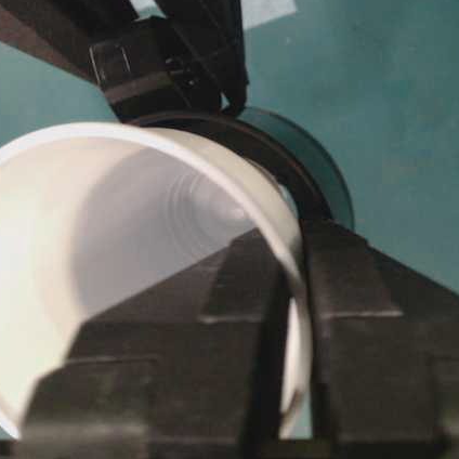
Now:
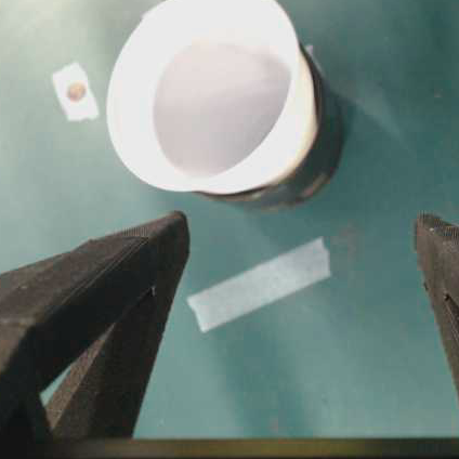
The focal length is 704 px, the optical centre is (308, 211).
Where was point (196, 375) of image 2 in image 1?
hidden
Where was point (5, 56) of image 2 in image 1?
out of view
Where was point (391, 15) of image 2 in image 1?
out of view
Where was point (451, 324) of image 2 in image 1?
on the gripper
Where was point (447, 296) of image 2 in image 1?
on the gripper
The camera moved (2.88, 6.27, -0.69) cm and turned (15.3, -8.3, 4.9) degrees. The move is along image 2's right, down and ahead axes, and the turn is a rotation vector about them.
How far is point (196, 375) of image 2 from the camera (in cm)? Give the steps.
Match in image 1: hidden, so can't triangulate
Depth by eye ≈ 33.5 cm
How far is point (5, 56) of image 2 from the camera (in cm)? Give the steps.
Match in image 1: out of view, so can't triangulate
Depth by eye ≈ 37.5 cm
